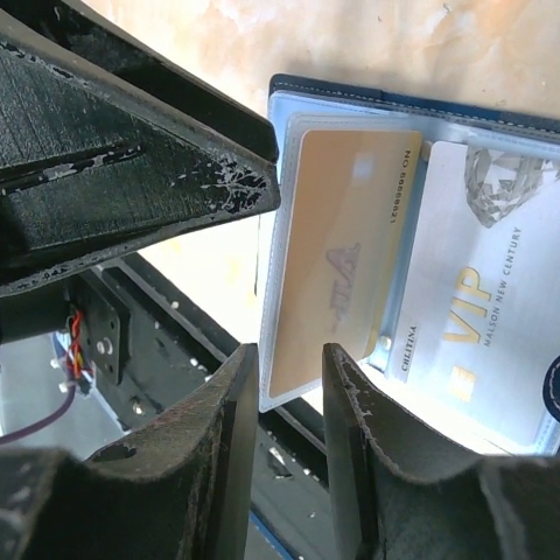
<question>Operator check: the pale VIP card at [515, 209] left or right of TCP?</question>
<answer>right</answer>
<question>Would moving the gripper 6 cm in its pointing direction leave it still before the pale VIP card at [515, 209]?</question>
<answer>No</answer>
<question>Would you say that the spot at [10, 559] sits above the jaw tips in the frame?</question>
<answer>No</answer>
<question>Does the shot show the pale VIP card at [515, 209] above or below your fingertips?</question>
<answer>Above</answer>
